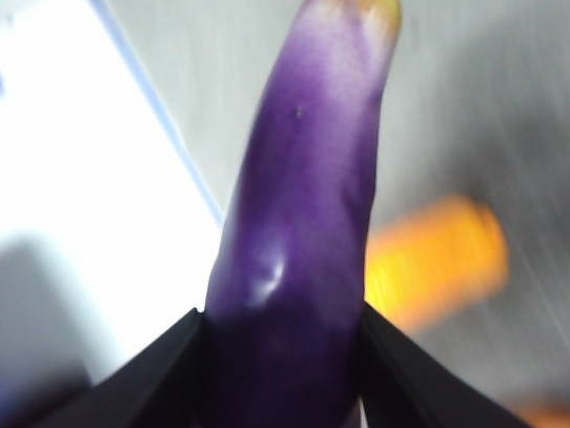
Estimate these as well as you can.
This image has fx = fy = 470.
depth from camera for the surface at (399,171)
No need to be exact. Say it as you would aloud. Twenty-seven centimetres.
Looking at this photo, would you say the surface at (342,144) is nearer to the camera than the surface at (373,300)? Yes.
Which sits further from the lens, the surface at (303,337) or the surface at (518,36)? The surface at (518,36).
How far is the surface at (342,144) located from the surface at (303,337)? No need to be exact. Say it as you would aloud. Four centimetres.
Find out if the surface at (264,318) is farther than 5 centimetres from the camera Yes.
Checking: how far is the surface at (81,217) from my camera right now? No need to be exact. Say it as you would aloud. Thirty-one centimetres.
